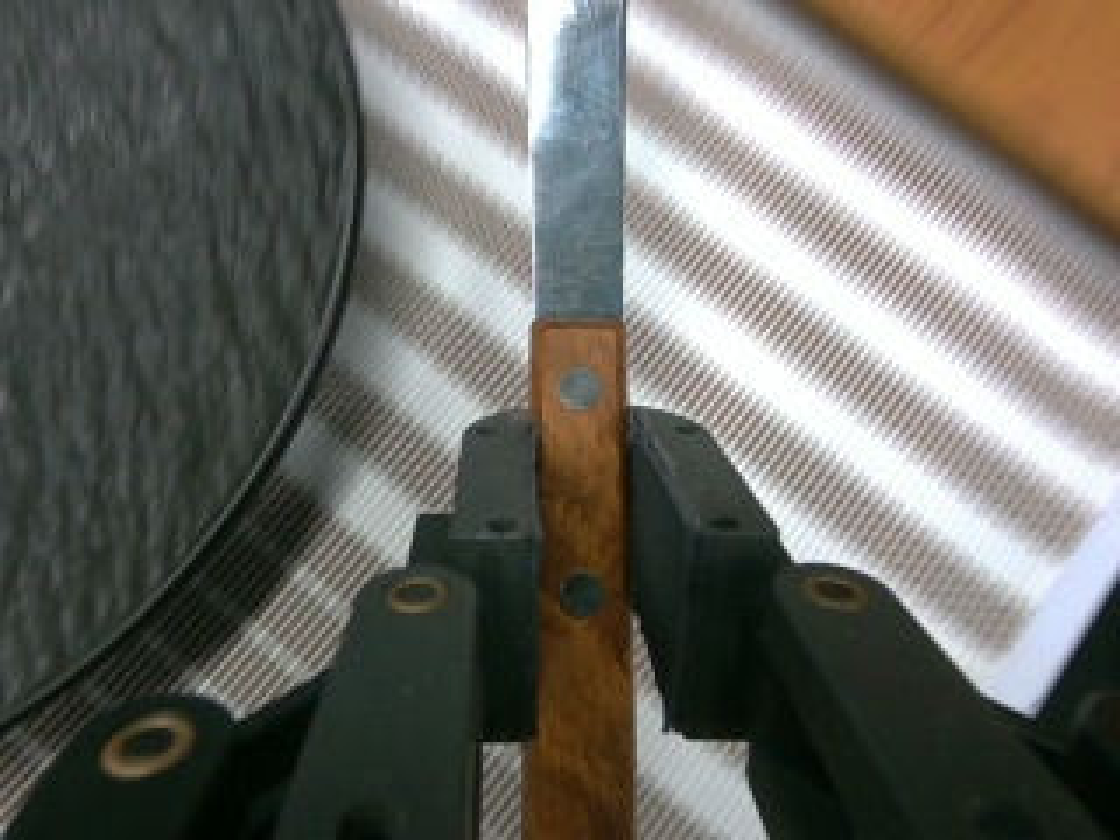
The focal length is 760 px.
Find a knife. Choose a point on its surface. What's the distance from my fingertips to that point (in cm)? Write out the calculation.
Where the fingertips would meet: at (583, 470), depth ≈ 11.4 cm
Knife: at (575, 435), depth ≈ 9.5 cm
Ahead = object depth - fingertip depth = 9.5 - 11.4 = -1.9 cm
Right of the fingertips ≈ -0.2 cm
Down from the fingertips ≈ -0.6 cm
Straight-line distance = √(ahead² + right² + down²) = √((-1.9)² + (-0.2)² + (-0.6)²) = 2.0 cm
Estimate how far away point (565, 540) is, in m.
0.094
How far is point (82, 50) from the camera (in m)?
0.155
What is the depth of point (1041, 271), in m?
0.159
